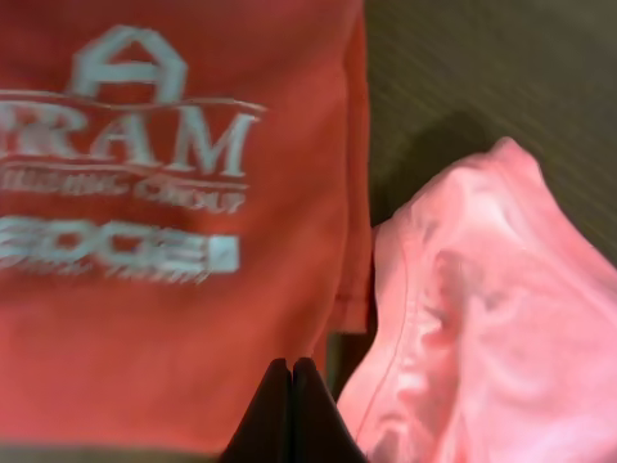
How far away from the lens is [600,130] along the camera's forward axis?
0.230 meters

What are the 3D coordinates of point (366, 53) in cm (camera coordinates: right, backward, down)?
(3.0, -21.4, -9.1)

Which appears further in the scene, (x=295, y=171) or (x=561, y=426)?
(x=561, y=426)

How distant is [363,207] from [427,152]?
2.01 inches

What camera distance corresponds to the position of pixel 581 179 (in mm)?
223

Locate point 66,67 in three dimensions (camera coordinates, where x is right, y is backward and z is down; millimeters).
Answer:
(-100, -169, -68)

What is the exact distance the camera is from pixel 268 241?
0.169 meters

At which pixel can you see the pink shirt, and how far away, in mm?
[501,347], 201 mm

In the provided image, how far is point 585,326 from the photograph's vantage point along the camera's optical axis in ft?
0.687

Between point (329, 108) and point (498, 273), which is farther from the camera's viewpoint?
point (498, 273)

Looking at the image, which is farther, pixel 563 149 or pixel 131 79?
pixel 563 149

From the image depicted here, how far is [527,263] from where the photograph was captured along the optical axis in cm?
20.8

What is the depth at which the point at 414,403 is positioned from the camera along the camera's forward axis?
7.48 inches

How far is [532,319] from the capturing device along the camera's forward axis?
0.206 meters

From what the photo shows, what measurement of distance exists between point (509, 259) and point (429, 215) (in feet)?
0.168

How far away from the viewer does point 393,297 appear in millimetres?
187

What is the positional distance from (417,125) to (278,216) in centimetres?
9.2

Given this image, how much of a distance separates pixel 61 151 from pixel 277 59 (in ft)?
0.319
